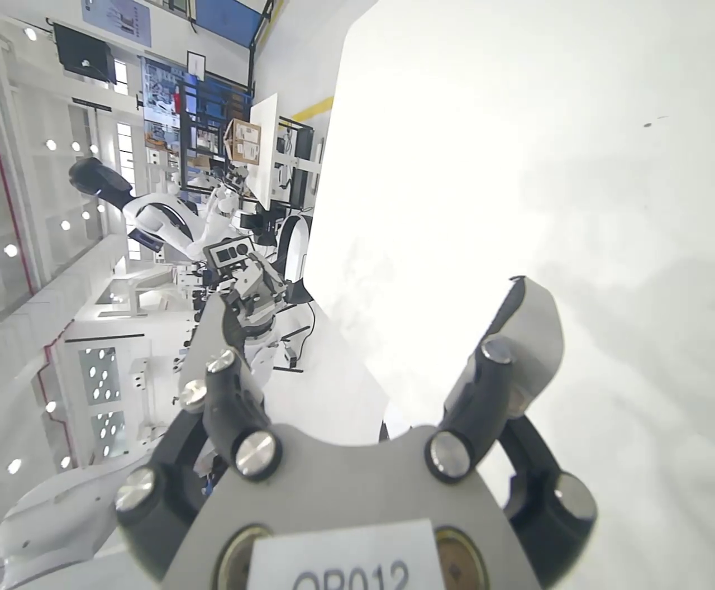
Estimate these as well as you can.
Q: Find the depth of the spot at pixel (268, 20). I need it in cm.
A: Roughly 333.2cm
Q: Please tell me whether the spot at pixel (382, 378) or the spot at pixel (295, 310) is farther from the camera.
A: The spot at pixel (295, 310)
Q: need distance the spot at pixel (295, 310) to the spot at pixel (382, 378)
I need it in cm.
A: Roughly 266.1cm
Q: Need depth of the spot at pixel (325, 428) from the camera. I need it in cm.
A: Roughly 228.9cm
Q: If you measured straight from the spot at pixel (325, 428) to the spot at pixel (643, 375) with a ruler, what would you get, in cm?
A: Roughly 252.8cm
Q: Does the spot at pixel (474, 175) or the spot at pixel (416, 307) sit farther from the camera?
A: The spot at pixel (416, 307)
